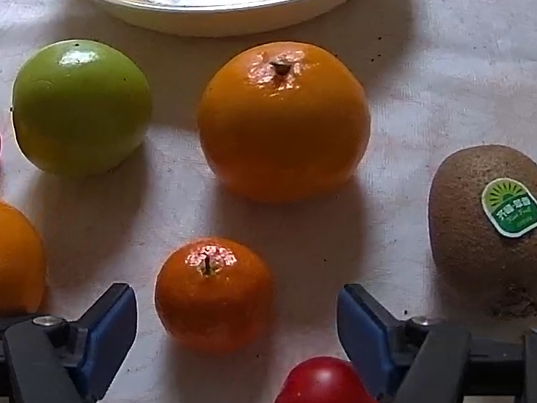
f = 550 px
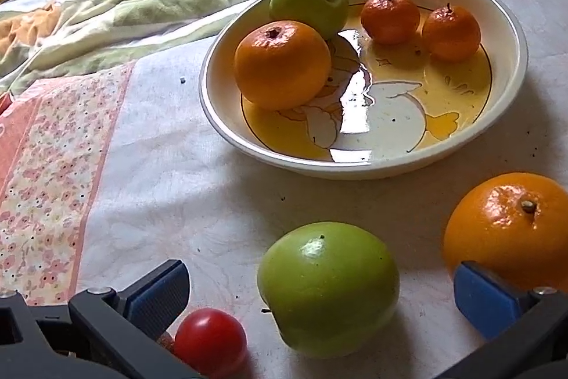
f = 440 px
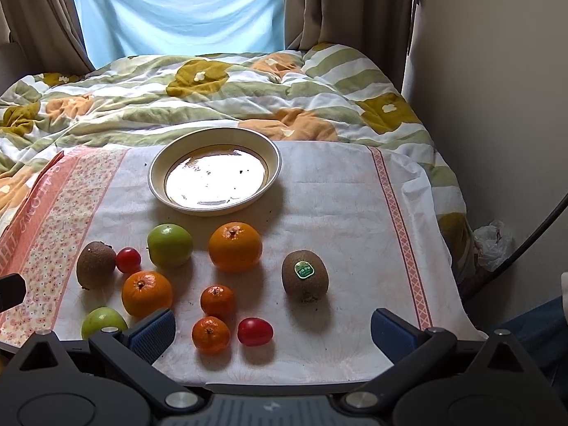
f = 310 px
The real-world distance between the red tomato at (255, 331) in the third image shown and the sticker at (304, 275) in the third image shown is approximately 0.078m.
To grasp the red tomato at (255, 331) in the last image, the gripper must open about 0.037m.
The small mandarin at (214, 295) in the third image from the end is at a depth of 0.158m.
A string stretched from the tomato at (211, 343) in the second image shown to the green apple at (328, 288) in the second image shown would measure 0.061m.
